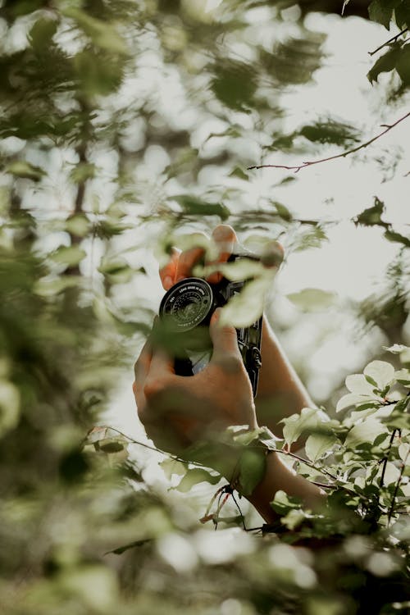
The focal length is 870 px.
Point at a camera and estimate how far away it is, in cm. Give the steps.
Pixel: (197, 319)
Edges: (177, 283), (256, 393)
Apparent size = √((256 − 177)² + (393 − 283)²) = 135 px
Actual size ≈ 15.0 cm
Distance from the camera = focal length × actual size ÷ apparent size = 870 × 15.0 ÷ 135 = 96.7 cm
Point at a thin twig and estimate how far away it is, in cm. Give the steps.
Pixel: (156, 449)
Edges: (107, 428), (207, 466)
Apparent size = √((207 − 107)² + (466 − 428)²) = 107 px
Actual size ≈ 9.8 cm
Distance from the camera = focal length × actual size ÷ apparent size = 870 × 9.8 ÷ 107 = 79.7 cm
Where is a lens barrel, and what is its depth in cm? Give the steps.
Pixel: (188, 305)
Edges: (166, 323), (209, 285)
Apparent size = √((209 − 166)² + (323 − 285)²) = 57 px
Actual size ≈ 6.4 cm
Distance from the camera = focal length × actual size ÷ apparent size = 870 × 6.4 ÷ 57 = 97.7 cm
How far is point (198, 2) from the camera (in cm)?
85.0
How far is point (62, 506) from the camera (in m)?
0.60
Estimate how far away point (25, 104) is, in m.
0.78
